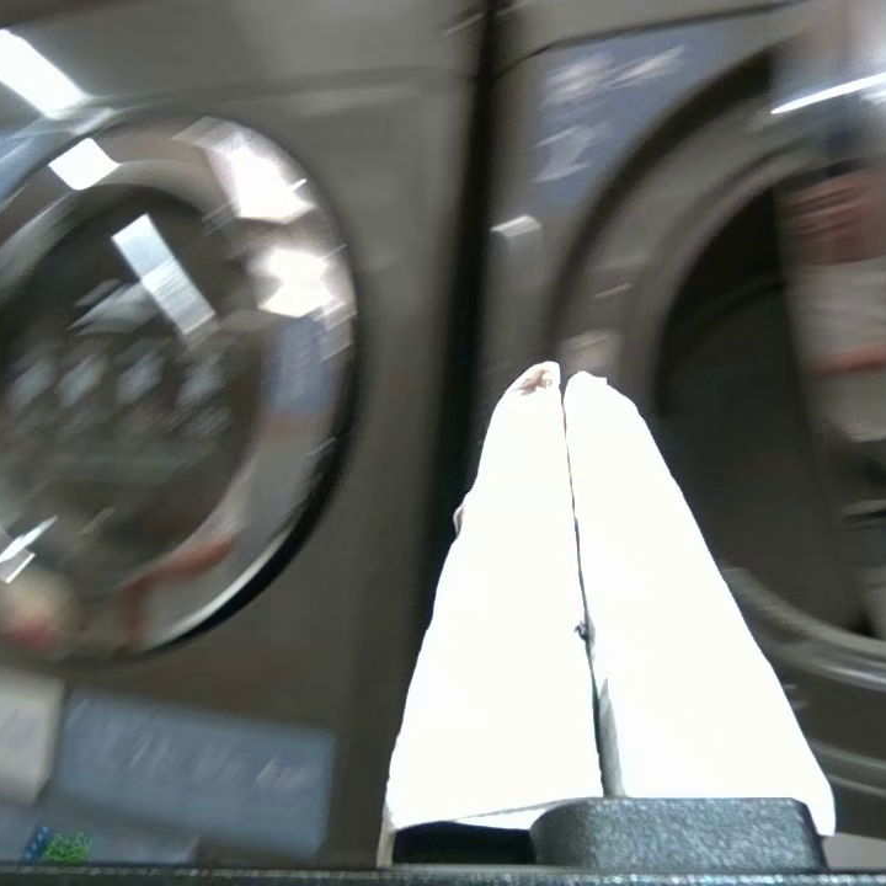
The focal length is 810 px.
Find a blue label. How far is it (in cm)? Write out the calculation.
Location: (222, 777)
Edges: (184, 830), (204, 712)
Size in the image = √((204 − 184)² + (830 − 712)²) = 120 px
Actual size ≈ 10.4 cm
Depth = focal length × actual size ÷ size in the image = 810 × 10.4 ÷ 120 = 70.2 cm
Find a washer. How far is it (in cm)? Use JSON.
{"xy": [145, 582], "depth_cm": 80.4}
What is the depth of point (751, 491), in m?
0.629
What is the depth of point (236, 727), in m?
0.719
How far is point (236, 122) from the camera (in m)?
0.849
